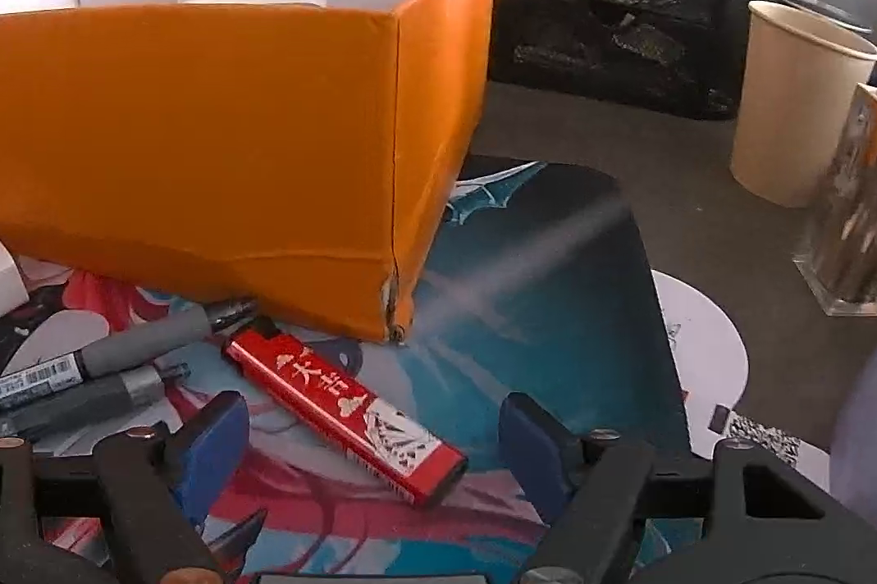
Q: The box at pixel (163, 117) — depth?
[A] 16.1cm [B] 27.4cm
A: [A] 16.1cm
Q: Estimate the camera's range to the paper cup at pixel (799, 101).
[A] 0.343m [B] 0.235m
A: [B] 0.235m
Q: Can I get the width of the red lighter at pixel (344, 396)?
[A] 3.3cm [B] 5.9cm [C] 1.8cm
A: [C] 1.8cm
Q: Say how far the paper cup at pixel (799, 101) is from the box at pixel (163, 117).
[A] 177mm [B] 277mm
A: [B] 277mm
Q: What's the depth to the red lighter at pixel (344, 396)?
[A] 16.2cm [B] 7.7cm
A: [A] 16.2cm
